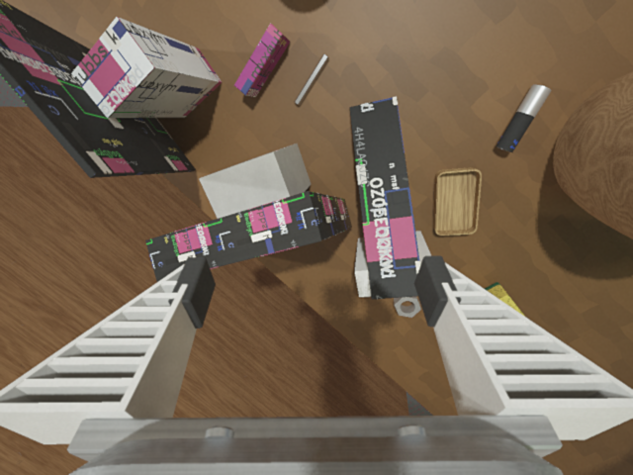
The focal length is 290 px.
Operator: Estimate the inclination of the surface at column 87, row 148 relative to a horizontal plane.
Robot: approximately 74°
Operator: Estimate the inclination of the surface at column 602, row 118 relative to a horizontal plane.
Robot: approximately 86°
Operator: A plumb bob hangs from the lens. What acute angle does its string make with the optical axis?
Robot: approximately 24°
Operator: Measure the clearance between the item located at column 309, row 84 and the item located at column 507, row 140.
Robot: approximately 209 millimeters
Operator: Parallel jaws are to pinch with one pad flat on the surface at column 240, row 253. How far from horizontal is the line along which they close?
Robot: approximately 73°
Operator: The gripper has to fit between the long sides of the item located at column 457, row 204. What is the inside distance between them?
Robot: approximately 45 millimeters
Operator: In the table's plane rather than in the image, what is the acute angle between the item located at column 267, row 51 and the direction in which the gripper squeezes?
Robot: approximately 51°
